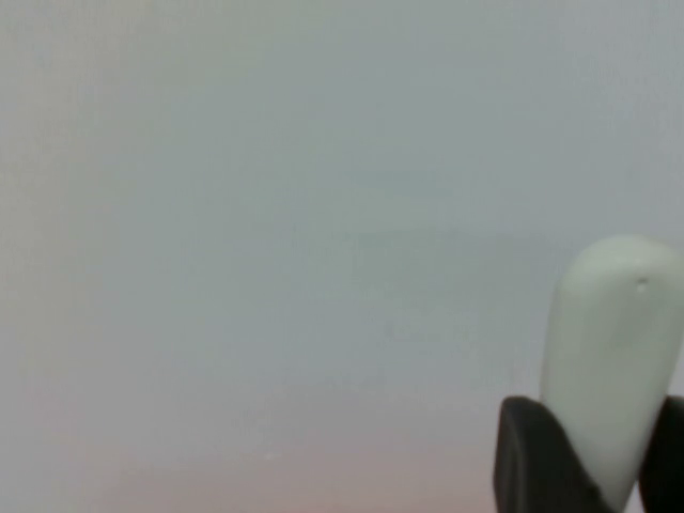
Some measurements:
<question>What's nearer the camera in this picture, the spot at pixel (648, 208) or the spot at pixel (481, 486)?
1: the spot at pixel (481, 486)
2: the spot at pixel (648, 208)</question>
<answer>2</answer>
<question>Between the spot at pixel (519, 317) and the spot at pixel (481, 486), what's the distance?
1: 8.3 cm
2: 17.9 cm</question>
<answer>1</answer>
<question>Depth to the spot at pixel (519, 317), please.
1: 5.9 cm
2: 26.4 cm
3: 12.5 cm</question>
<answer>2</answer>
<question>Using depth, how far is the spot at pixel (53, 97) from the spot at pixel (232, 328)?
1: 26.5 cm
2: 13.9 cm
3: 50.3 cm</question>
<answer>2</answer>
